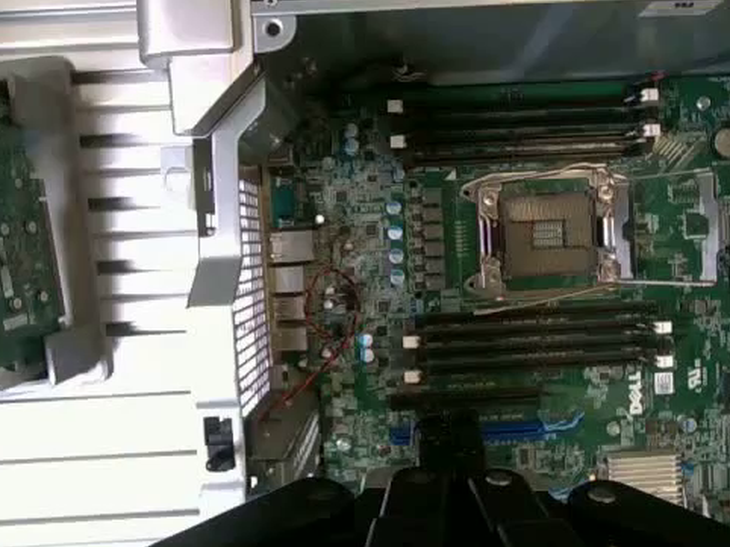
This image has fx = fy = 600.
Along the viewing direction, how far away is the motherboard @ (721, 328)? Report lengths in cm. 34.8
How far is the motherboard @ (721, 328) to the surface at (173, 150)? Report lengths in cm. 35.3
How far into the scene is the surface at (353, 385), counting from the camera? Report lengths in cm. 36.4
